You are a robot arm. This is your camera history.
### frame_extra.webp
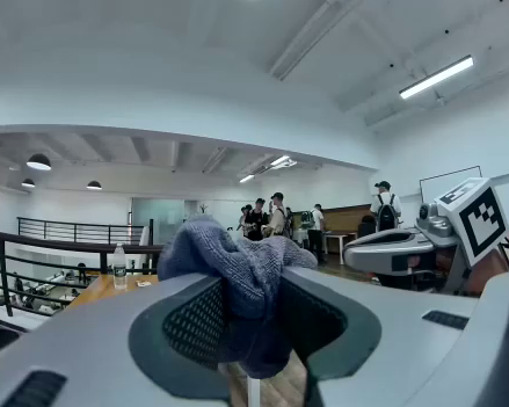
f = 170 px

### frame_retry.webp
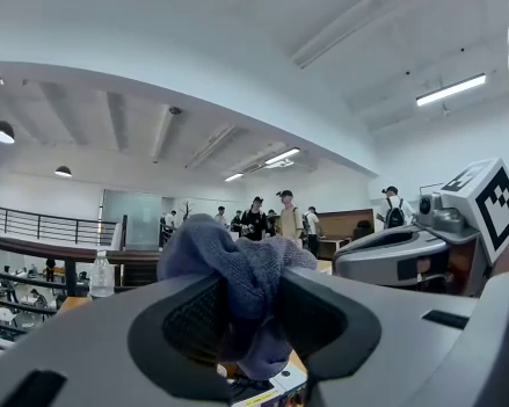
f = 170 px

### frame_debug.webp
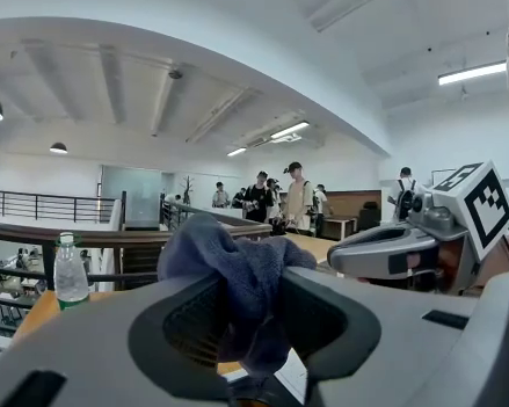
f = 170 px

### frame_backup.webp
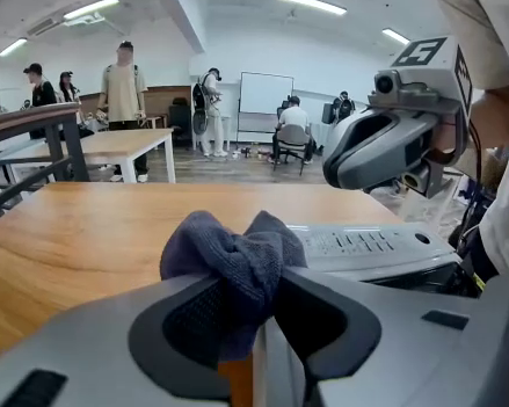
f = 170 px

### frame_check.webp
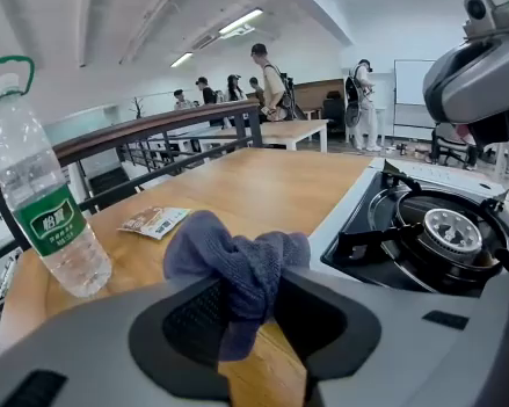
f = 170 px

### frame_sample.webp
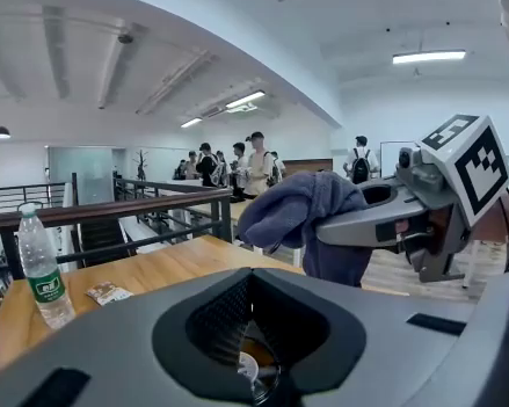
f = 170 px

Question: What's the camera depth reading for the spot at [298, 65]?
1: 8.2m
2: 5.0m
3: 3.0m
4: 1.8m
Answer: 4

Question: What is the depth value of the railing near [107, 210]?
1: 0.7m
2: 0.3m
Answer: 1

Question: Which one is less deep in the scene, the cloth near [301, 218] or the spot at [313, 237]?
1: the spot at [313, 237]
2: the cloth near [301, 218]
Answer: 2

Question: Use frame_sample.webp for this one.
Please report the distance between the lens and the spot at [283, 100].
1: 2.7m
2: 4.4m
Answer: 2

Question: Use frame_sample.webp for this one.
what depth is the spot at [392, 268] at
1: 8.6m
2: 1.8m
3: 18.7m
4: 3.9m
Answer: 2

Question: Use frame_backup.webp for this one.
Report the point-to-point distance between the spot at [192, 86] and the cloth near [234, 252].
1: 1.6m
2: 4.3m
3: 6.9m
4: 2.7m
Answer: 2

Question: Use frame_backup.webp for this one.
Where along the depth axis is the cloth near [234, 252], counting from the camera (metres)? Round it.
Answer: 0.1m

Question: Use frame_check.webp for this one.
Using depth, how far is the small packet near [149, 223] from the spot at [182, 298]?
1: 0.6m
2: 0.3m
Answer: 2

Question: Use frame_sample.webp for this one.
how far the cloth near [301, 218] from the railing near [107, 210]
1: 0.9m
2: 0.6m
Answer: 1

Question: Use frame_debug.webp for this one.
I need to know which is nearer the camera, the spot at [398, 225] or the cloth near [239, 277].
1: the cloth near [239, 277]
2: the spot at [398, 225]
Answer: 1

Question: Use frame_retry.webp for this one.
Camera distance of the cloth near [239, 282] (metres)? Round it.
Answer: 0.1m

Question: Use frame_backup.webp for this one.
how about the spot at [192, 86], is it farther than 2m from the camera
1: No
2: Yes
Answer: 2

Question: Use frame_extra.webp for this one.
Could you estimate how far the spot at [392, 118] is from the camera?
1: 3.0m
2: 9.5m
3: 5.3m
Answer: 1

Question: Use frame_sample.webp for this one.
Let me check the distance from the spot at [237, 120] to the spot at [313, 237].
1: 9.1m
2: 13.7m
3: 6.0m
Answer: 3

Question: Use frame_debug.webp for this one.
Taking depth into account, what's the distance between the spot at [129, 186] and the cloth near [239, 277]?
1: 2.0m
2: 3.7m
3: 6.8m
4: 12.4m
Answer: 3

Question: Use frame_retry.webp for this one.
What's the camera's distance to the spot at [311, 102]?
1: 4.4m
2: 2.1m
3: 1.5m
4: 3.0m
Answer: 2

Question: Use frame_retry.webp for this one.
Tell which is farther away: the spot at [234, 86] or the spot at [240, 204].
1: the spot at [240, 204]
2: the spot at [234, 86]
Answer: 1

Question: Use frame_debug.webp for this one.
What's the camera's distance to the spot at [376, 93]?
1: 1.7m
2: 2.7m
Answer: 2

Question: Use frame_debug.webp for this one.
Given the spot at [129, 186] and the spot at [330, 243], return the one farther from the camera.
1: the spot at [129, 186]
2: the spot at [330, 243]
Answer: 1

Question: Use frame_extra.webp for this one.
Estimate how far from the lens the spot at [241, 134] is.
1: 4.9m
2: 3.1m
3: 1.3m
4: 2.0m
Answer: 4

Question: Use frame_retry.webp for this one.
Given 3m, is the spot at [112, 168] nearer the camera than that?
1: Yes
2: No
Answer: 2

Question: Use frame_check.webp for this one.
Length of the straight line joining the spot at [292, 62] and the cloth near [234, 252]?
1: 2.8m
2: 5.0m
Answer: 2

